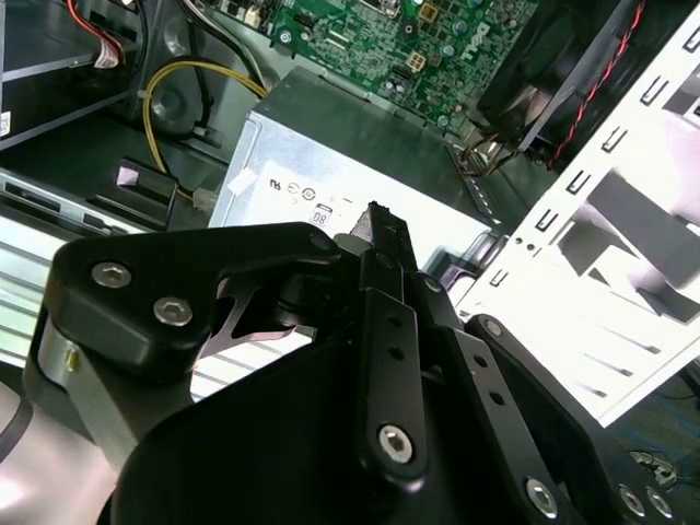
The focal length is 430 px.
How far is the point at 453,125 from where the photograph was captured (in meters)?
0.334

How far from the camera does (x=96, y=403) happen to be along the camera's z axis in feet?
0.226

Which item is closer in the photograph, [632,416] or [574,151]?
[574,151]

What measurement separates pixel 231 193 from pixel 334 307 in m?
0.131

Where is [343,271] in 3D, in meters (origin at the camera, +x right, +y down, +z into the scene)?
(-0.001, 0.003, 0.113)

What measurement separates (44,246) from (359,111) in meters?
0.206

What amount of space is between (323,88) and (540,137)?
0.162m

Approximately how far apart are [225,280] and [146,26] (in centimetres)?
30.5

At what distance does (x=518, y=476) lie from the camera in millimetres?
64

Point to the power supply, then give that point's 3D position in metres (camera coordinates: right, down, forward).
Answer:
(394, 34), at (0.032, -0.159, 0.303)

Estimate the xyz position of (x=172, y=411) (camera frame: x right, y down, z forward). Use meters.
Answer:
(-0.028, 0.024, 0.068)

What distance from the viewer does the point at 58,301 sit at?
0.229 feet

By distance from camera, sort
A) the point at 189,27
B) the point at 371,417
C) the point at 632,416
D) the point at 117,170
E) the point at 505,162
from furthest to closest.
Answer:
the point at 632,416 → the point at 189,27 → the point at 505,162 → the point at 117,170 → the point at 371,417

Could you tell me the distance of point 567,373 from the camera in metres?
0.492

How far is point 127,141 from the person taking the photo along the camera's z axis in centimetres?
31.4

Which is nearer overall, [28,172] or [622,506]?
[622,506]

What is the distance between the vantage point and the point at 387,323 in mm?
90

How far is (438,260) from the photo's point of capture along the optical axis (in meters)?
0.234
